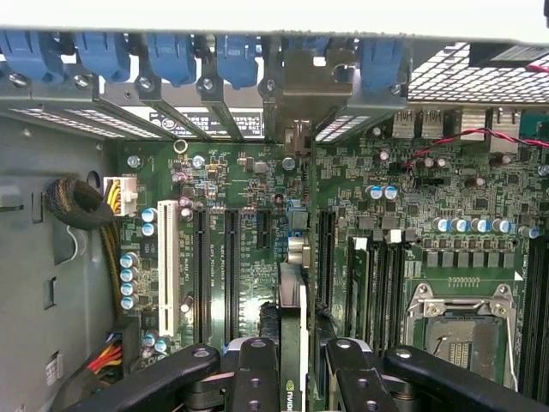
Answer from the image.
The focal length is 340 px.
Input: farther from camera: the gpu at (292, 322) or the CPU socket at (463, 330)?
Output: The CPU socket
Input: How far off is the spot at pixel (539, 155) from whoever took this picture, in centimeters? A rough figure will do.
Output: 22 cm
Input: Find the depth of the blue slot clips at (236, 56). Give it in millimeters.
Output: 96 mm
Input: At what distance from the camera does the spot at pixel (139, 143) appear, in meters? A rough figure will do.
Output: 0.21 m
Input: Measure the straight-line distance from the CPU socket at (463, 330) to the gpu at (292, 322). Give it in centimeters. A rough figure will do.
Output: 16 cm
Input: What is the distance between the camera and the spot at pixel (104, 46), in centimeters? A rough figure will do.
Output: 9 cm
